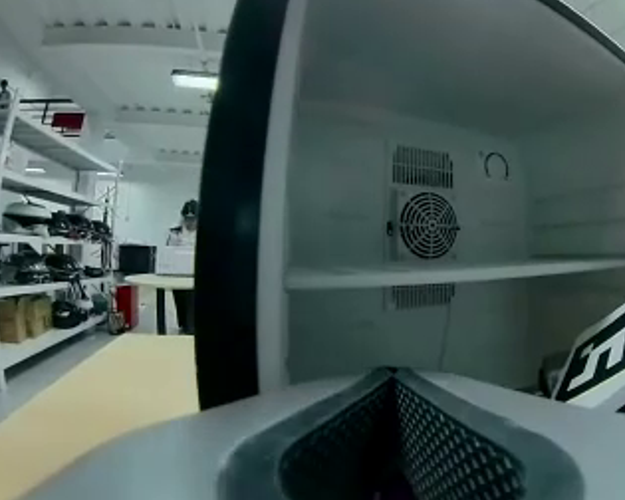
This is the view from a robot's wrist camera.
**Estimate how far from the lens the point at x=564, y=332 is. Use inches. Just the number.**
11.6

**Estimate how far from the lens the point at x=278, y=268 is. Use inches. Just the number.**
4.3

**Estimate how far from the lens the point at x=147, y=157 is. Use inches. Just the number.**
165.4

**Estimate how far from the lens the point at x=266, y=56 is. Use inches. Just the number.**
4.2

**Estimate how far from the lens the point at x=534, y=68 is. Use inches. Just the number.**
7.8

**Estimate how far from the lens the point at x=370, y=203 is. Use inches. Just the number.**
13.1

